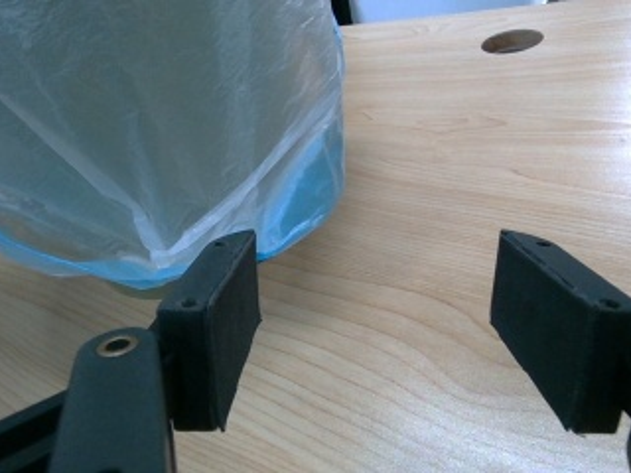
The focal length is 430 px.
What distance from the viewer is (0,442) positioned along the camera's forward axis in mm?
64

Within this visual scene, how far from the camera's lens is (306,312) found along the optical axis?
8.05 inches

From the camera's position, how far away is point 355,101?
0.357 metres

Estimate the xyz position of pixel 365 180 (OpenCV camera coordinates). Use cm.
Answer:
(3.2, -3.5, 26.8)

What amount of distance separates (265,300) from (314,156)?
82 mm

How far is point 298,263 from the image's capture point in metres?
0.231

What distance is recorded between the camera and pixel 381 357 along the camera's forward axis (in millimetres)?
174

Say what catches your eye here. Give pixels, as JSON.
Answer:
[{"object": "bagged bin", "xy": [119, 127]}]

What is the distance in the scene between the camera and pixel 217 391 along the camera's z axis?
78 mm

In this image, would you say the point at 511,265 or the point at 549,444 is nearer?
the point at 511,265

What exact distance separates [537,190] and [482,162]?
0.040 meters

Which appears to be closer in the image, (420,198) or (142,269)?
(142,269)

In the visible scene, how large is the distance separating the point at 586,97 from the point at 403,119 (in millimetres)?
119

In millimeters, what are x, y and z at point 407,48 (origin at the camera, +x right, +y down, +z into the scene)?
(89, -183, 411)

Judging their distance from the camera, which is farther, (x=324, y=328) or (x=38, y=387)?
(x=38, y=387)

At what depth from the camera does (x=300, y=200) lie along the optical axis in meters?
0.175

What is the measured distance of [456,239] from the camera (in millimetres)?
209

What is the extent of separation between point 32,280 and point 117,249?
15.6 cm
